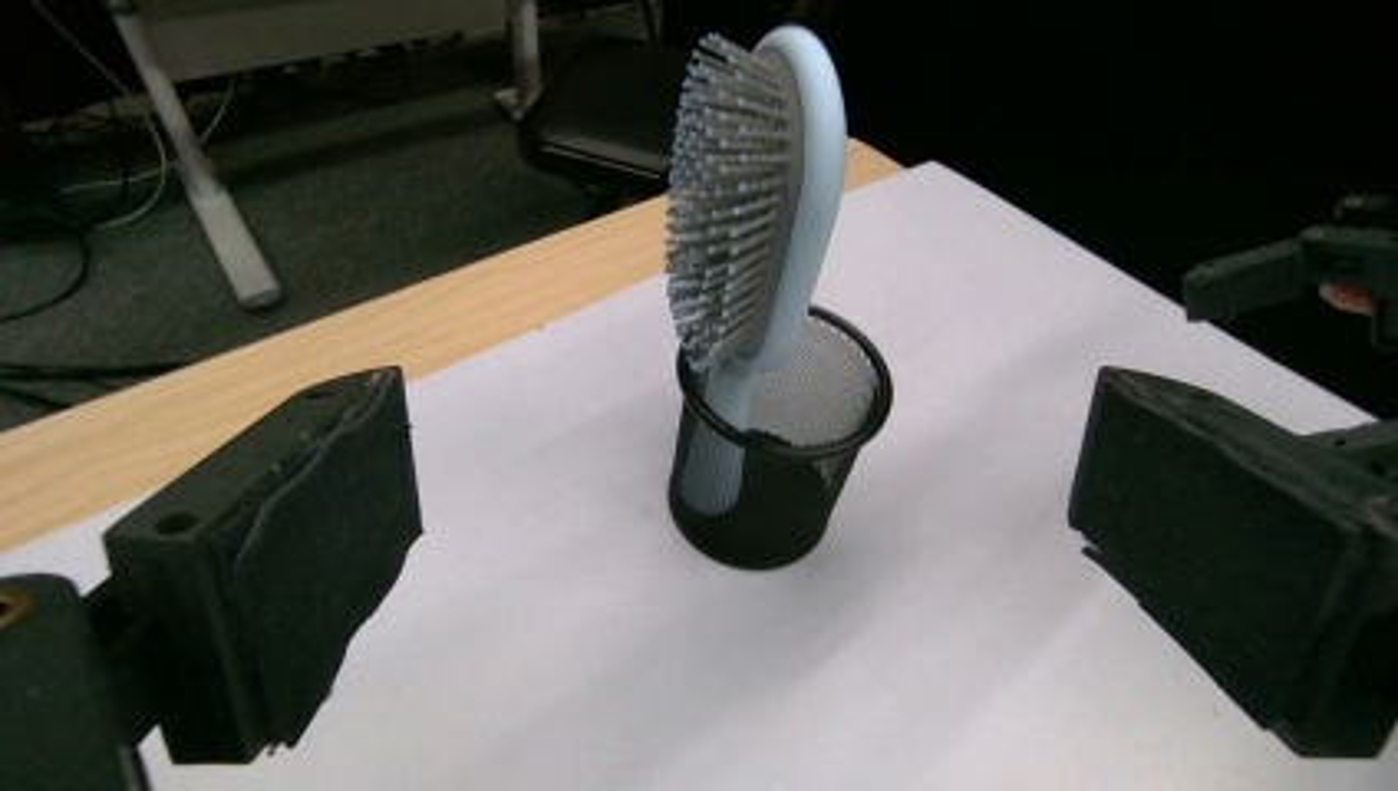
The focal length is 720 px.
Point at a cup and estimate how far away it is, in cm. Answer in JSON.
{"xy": [822, 400], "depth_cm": 34.8}
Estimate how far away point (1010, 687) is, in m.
0.320
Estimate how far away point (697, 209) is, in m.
0.225
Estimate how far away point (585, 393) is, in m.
0.406
